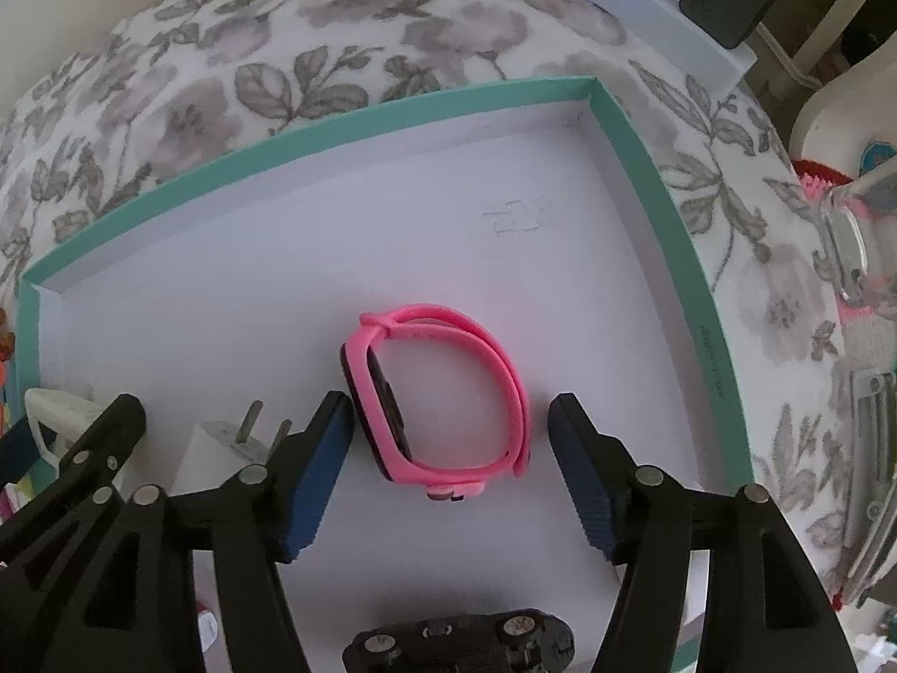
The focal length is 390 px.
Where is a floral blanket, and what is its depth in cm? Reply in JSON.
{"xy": [280, 42], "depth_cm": 16.9}
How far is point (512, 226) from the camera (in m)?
0.140
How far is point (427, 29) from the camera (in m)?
0.169
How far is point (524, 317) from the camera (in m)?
0.132
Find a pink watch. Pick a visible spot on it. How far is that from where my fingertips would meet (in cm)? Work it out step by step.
Where the fingertips would meet: pixel (450, 403), depth ≈ 12.9 cm
Pink watch: pixel (434, 322), depth ≈ 11.9 cm
Forward = object depth - fingertip depth = 11.9 - 12.9 = -1.0 cm
Right of the fingertips ≈ -0.5 cm
Down from the fingertips ≈ -2.8 cm
Distance = √(forward² + right² + down²) = √((-1.0)² + (-0.5)² + (-2.8)²) = 3.0 cm
